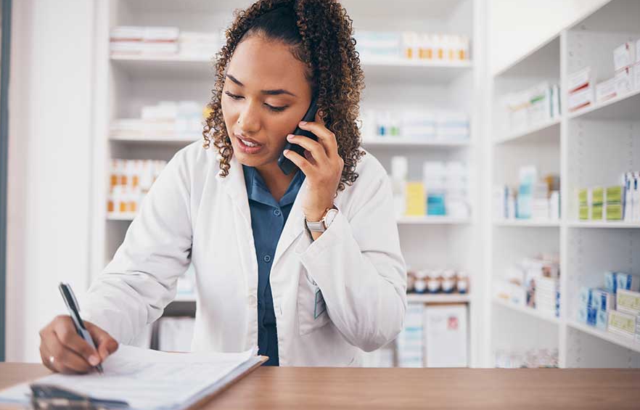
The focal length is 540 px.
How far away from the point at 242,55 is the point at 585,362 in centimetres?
203

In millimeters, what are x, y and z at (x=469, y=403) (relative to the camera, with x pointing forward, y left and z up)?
(778, -216, -288)

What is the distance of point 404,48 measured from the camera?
318cm

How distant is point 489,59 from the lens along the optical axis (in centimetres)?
316

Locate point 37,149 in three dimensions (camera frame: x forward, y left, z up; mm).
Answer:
(2973, 1564, 305)

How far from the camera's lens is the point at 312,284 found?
53.3 inches

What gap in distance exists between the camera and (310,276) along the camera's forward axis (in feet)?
4.41

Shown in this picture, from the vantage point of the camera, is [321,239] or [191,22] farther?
[191,22]

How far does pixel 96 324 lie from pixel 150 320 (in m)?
0.23

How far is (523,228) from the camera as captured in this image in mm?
3127

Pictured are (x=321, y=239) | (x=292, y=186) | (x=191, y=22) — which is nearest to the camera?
(x=321, y=239)

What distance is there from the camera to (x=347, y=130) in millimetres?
1460

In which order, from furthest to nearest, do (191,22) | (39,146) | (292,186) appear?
(191,22) > (39,146) > (292,186)

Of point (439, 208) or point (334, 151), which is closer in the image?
point (334, 151)

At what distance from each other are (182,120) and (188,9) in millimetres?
893

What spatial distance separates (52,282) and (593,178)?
2.80 meters

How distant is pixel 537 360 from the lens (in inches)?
107

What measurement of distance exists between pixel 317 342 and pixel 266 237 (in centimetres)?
30

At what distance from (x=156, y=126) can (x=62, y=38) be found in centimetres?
70

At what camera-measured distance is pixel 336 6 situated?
4.48 feet

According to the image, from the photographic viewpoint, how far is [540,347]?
3.09 meters

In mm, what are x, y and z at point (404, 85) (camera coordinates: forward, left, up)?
(3599, -566, 802)

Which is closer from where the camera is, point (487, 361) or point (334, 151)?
point (334, 151)
